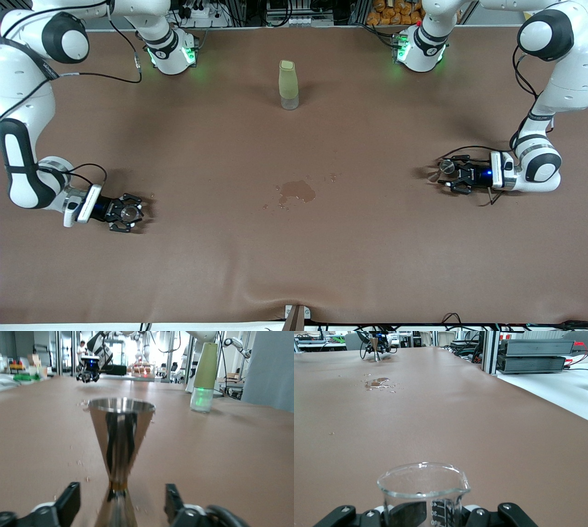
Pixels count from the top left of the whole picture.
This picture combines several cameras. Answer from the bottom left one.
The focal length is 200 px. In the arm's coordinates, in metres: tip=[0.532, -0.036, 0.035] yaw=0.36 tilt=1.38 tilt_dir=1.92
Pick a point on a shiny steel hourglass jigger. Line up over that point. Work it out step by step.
Shiny steel hourglass jigger: at (119, 467)
Going straight down, the gripper lands at: (122, 496)
Error right in the image ≈ -0.002 m
Error up in the image ≈ -0.022 m (measured in the arm's xy plane; from this camera angle, the point appears above the landing spot)
Image right, in the arm's axes = (cos(yaw), sin(yaw)) = (cos(0.36), sin(0.36)) = (0.936, 0.352)
Image up, in the arm's axes = (-sin(yaw), cos(yaw)) = (-0.352, 0.936)
Move = error right * image right + error up * image up = -0.002 * (0.936, 0.352) + (-0.022) * (-0.352, 0.936) = (0.006, -0.021) m
Goal = tip + move = (0.532, -0.036) + (0.006, -0.021) = (0.538, -0.057) m
Distance to move = sqrt(0.006^2 + (-0.021)^2) = 0.022 m
Lined up before the move (within 0.02 m)? 0.022 >= 0.02, so no
